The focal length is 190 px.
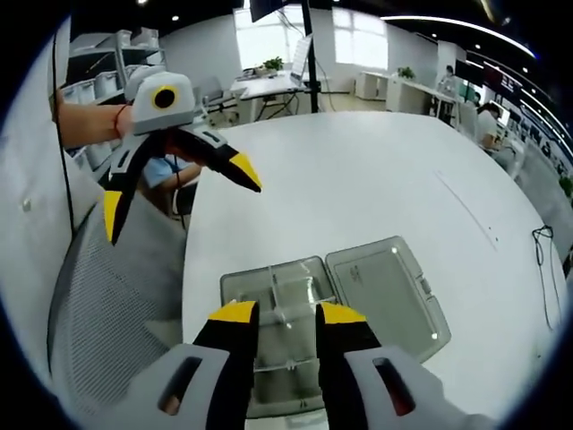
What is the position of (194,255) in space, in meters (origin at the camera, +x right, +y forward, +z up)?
(-0.146, 0.271, -0.058)

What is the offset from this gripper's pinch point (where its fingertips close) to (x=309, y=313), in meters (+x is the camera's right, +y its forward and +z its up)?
(0.022, 0.076, -0.048)

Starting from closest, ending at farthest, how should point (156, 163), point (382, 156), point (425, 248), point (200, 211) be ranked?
point (425, 248)
point (200, 211)
point (382, 156)
point (156, 163)

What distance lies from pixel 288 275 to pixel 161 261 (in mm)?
197

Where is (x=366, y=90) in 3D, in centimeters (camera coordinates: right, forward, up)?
(187.4, 342.4, 302.4)

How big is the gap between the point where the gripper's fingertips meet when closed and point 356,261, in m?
0.116

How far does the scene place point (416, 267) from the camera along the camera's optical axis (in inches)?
7.48

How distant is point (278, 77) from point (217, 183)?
2.410 meters

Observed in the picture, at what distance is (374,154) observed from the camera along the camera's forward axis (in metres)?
0.424

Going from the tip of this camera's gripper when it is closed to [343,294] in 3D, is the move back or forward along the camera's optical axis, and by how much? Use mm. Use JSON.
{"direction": "forward", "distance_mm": 59}

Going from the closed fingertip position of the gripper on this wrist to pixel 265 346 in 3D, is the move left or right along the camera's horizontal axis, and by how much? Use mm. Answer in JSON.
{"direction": "left", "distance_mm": 28}

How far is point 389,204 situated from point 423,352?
25.1cm

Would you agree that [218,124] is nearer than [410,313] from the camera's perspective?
No

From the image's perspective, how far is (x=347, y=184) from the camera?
35.1 centimetres

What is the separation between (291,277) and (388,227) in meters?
0.174

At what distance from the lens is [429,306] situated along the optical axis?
6.17 inches

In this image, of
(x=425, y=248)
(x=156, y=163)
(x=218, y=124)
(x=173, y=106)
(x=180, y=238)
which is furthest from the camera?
(x=218, y=124)

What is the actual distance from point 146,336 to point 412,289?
338mm

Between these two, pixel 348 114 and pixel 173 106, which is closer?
pixel 173 106

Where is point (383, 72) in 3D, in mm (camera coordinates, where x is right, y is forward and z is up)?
(2588, 3424, 3945)

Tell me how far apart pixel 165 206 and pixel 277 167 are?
75.4 cm

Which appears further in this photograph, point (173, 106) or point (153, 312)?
point (153, 312)

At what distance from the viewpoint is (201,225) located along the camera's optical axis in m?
0.312

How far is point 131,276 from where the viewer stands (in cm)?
18.2

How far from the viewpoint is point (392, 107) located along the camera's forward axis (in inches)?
112.13

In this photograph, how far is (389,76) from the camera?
2.606 metres

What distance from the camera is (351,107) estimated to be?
306.9 cm
